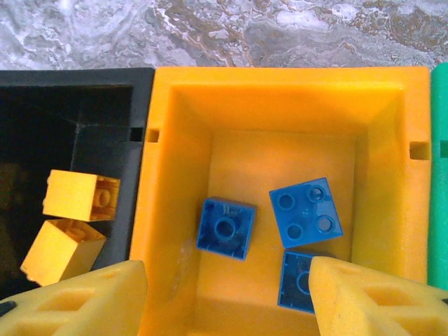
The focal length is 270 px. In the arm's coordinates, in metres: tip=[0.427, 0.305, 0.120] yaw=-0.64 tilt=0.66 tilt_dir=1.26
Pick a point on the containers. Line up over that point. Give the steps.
Containers: at (279, 78)
Going straight down, the gripper lands at: (261, 244)
Gap right in the image ≈ 0.020 m
Gap up in the image ≈ 0.079 m
Image right, in the arm's axes = (cos(yaw), sin(yaw)) = (cos(-0.64), sin(-0.64)) = (0.802, -0.597)
Image up, in the arm's axes = (-sin(yaw), cos(yaw)) = (0.597, 0.802)
Move = gap right × image right + gap up × image up = 0.020 × (0.802, -0.597) + 0.079 × (0.597, 0.802) = (0.063, 0.051) m
New position = tip + move = (0.427, 0.305) + (0.063, 0.051) = (0.490, 0.356) m
Length of the move = √(0.063² + 0.051²) = 0.081 m
Lined up to begin with (within 0.02 m)? 0.081 ≥ 0.02, so no
